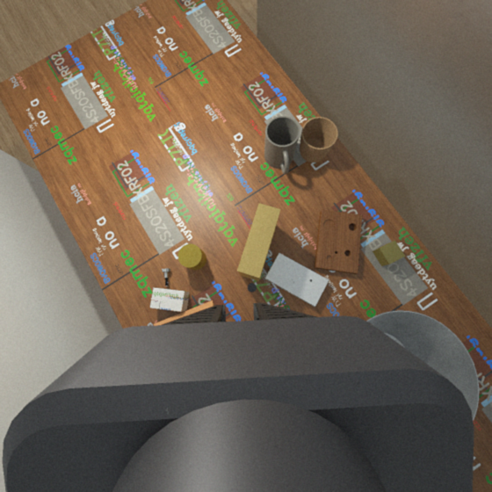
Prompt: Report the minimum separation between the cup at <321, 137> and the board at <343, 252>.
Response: 12.0 centimetres.

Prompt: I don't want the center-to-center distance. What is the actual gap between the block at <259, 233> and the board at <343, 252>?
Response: 9.6 centimetres.

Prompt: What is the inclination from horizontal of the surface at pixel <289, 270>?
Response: 0 deg.

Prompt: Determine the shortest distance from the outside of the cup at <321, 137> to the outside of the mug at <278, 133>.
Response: 0.9 centimetres.

